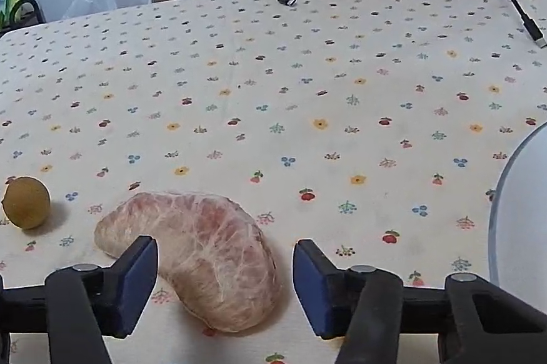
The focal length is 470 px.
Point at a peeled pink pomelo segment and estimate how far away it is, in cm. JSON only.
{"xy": [205, 255], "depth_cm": 17.6}
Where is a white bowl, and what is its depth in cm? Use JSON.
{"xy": [523, 173], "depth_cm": 14.9}
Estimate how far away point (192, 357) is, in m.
0.154
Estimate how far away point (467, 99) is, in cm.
25.7
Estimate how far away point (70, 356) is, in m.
0.062
